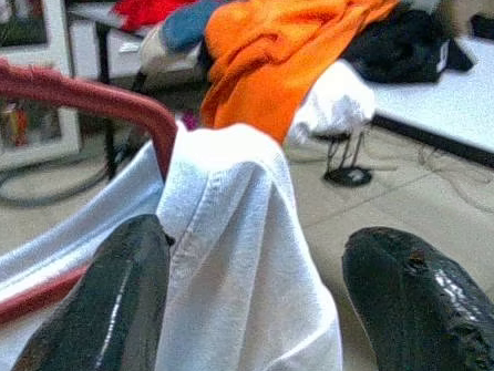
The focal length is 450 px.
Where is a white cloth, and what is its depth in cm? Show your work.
Position in the image: (340, 103)
Edges: (297, 145), (362, 81)
Size in pixels = √((362 − 297)² + (145 − 81)²) = 91 px
Real size ≈ 12.0 cm
Distance from the camera = focal length × real size ÷ size in pixels = 450 × 12.0 ÷ 91 = 59.3 cm
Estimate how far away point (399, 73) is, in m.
0.65
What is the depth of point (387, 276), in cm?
8.1
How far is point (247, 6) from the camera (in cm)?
68.7
